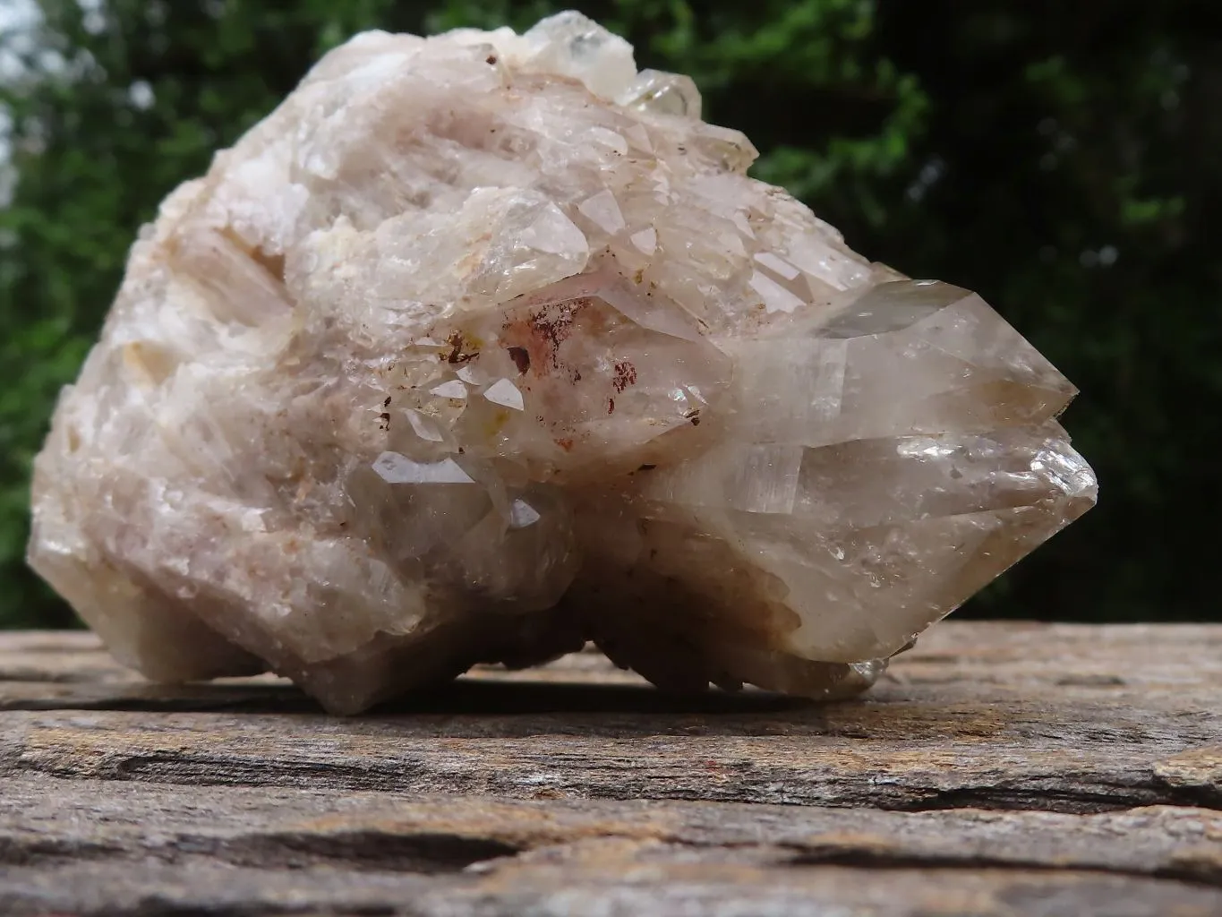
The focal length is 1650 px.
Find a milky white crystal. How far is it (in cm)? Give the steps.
Location: (528, 395)
Edge pixels: (81, 373), (1063, 432)
Apparent size = sqrt((1063 - 81)^2 + (432 - 373)^2) = 984 px
True size: about 10.3 cm
Depth = focal length * true size / apparent size = 1650 * 10.3 / 984 = 17.3 cm
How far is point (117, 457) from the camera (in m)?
0.188
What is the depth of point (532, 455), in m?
0.168
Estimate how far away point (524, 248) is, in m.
0.161
